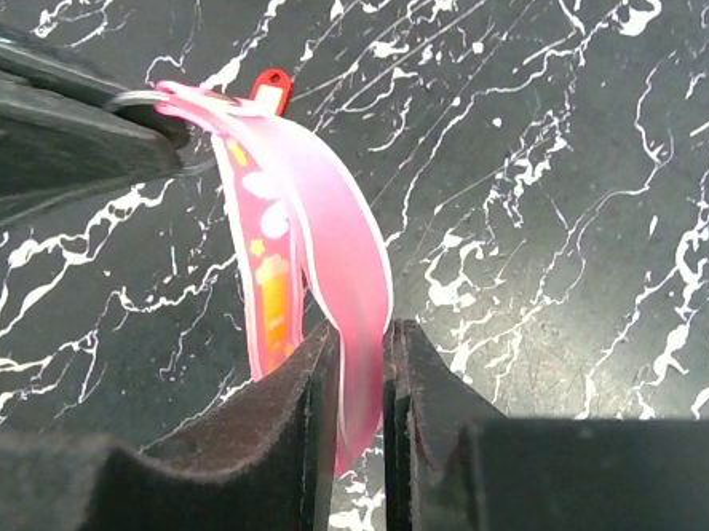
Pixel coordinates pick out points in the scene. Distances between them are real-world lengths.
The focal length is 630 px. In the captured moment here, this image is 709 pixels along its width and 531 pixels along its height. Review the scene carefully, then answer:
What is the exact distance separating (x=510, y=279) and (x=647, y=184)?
0.301 feet

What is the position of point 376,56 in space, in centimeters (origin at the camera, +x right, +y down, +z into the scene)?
(1.3, -12.5, 37.5)

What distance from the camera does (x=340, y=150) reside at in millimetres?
367

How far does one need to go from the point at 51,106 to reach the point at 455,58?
0.907 ft

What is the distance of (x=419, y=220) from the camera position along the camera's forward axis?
350 mm

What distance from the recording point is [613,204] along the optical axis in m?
0.332

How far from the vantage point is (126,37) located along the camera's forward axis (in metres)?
0.409

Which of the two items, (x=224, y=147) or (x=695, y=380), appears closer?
(x=224, y=147)

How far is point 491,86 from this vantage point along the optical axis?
35.8cm

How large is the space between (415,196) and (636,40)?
0.512 ft

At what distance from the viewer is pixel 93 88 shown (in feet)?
0.456

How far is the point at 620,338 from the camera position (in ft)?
1.043

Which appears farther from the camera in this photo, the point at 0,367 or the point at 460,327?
the point at 0,367

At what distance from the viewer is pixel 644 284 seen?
12.64 inches

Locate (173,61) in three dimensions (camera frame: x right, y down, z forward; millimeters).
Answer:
(-113, -128, 399)

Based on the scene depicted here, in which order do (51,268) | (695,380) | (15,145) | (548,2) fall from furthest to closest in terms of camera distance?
1. (51,268)
2. (548,2)
3. (695,380)
4. (15,145)

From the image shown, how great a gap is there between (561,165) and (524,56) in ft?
0.228

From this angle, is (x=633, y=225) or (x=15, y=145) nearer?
(x=15, y=145)

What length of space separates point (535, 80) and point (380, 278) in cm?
25.7

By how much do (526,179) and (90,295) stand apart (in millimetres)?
261

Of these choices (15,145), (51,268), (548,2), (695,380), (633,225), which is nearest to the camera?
(15,145)

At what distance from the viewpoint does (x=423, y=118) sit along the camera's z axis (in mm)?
361

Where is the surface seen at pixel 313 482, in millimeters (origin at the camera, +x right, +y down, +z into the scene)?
(-6, 33, 96)
